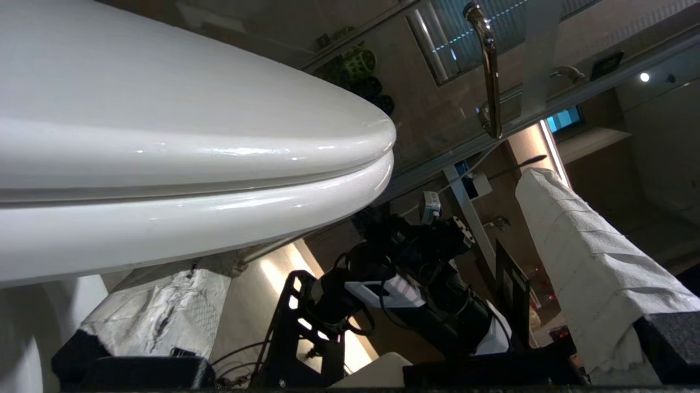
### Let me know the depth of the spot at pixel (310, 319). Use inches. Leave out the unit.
24.6

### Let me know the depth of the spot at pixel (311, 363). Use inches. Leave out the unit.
22.3

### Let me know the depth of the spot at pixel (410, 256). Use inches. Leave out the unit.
22.2

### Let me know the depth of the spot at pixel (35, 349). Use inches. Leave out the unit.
10.9

